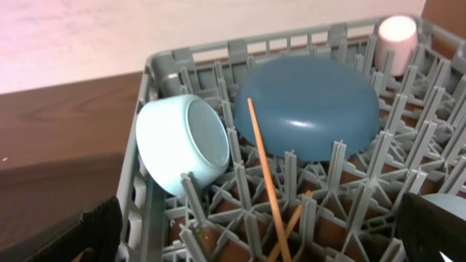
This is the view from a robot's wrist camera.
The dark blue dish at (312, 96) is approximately 17.4 cm in width.
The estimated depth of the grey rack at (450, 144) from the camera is 34.5 cm.
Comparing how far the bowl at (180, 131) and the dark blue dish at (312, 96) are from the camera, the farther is the dark blue dish.
